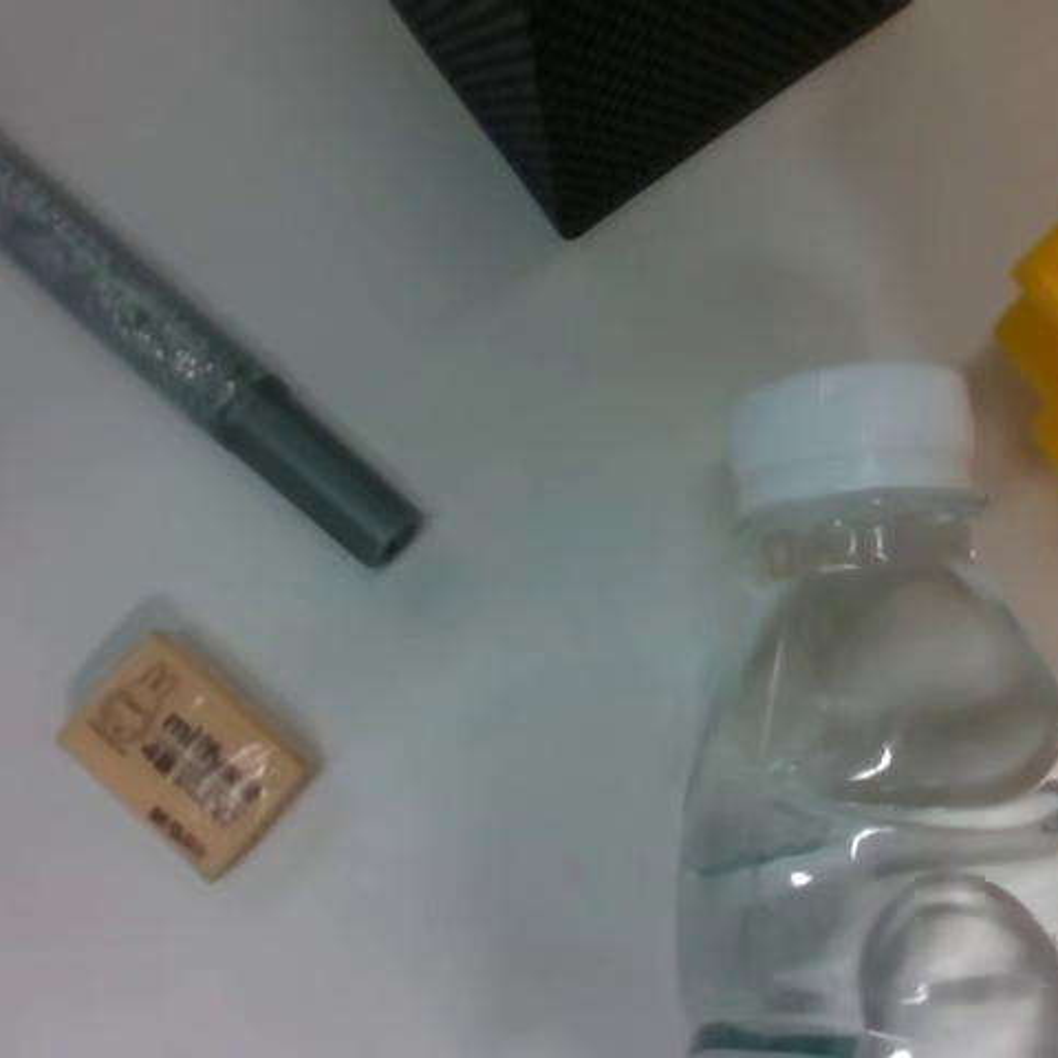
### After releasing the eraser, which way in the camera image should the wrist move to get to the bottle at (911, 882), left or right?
right

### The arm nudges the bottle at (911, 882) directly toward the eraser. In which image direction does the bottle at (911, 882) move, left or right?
left

